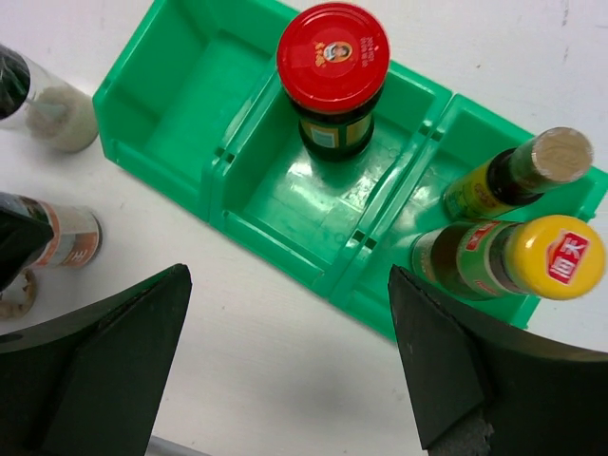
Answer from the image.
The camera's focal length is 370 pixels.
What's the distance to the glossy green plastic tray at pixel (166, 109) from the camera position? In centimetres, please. 36.4 cm
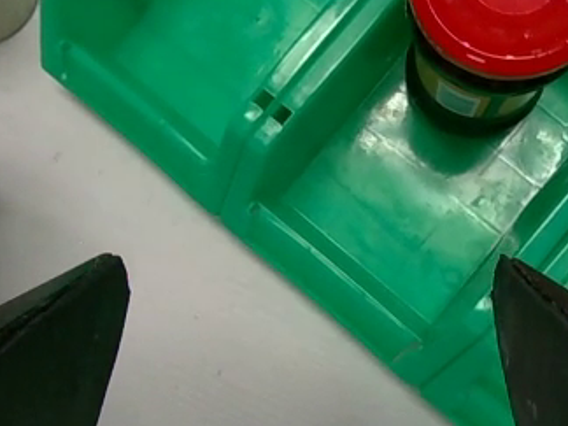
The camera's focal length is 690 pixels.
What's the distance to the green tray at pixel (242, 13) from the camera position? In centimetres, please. 36.4 cm
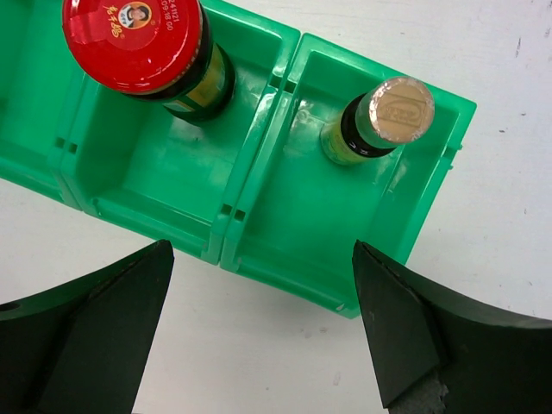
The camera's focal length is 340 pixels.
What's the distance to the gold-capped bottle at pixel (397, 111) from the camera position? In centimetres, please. 14.1 cm
